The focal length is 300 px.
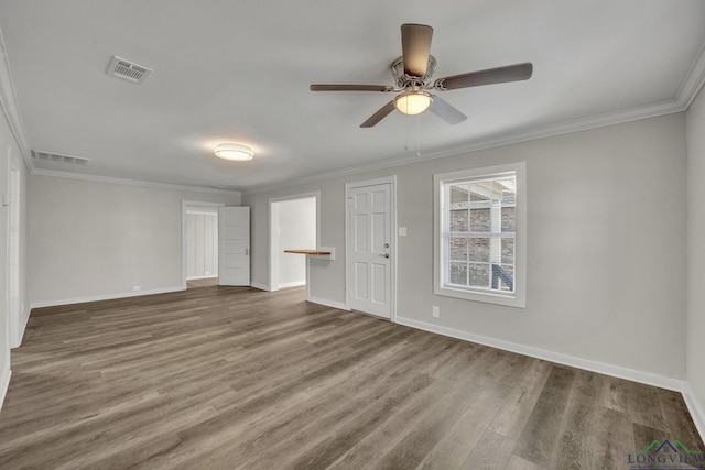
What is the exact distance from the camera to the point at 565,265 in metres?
2.95

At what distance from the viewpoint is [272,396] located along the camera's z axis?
2377mm

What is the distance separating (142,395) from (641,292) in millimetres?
4262

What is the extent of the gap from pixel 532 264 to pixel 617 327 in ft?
2.78

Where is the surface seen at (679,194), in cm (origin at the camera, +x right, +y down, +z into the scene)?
(268, -33, 245)

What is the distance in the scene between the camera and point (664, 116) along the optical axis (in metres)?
2.51

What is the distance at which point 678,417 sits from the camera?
6.95 feet

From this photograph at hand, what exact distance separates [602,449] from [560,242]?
1.78 metres

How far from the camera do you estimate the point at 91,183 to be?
5.52 m

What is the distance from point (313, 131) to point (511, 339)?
3.12 meters

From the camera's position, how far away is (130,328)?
4039mm

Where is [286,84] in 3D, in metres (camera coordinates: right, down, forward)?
(-0.48, -1.09, 2.16)

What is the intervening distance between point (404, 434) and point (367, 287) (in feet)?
9.28

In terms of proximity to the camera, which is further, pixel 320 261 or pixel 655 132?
pixel 320 261

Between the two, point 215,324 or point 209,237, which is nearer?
point 215,324

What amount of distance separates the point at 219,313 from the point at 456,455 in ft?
13.6

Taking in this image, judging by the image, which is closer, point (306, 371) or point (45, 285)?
point (306, 371)

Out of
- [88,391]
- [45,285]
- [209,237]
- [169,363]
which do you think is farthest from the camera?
[209,237]

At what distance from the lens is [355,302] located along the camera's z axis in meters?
4.91

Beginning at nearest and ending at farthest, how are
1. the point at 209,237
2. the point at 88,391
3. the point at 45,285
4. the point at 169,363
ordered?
the point at 88,391 → the point at 169,363 → the point at 45,285 → the point at 209,237

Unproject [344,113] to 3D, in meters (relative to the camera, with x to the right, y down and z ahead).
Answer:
(-0.07, -1.09, 2.68)

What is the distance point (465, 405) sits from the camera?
227cm

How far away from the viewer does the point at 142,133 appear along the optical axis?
10.5 ft
